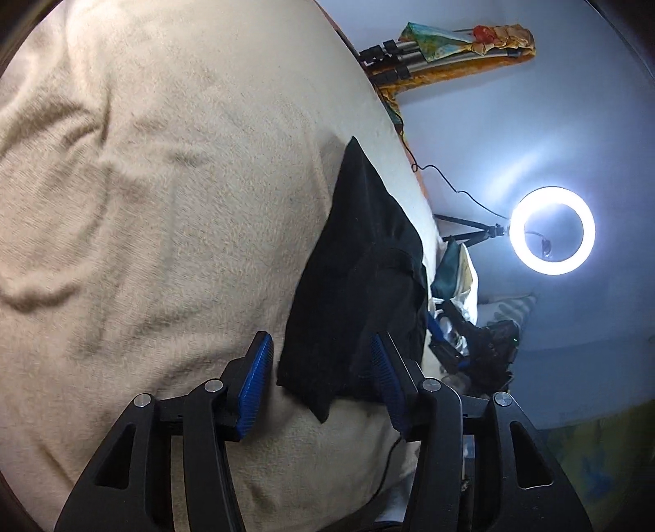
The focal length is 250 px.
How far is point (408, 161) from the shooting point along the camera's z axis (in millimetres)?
411

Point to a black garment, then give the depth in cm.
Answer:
(360, 278), 17.5 cm

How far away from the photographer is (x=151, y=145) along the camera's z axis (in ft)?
0.249

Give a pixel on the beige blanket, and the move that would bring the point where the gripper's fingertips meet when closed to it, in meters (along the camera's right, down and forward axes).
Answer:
[163, 204], offset (-0.062, -0.062, -0.048)

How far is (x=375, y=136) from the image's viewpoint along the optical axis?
0.910 ft

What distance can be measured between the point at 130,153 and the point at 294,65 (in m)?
0.163

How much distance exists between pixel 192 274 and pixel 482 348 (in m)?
0.323

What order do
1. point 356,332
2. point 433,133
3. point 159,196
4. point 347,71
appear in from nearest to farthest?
point 159,196, point 356,332, point 347,71, point 433,133

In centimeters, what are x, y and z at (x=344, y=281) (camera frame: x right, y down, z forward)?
(1.4, 0.6, 16.2)

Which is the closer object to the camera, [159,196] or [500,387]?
[159,196]

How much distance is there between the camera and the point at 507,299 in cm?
79.3

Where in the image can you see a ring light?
[553,231]

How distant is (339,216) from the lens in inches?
6.81

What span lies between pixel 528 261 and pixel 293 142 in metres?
0.655

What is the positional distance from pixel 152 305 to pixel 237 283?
4.2 centimetres

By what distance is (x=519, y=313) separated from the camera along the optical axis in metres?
0.756

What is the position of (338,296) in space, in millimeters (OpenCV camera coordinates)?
(10, 15, 158)

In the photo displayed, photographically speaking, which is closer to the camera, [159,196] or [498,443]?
[498,443]

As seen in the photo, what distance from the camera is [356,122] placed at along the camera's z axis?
0.785 feet

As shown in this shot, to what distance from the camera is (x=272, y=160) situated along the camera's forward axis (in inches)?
5.30
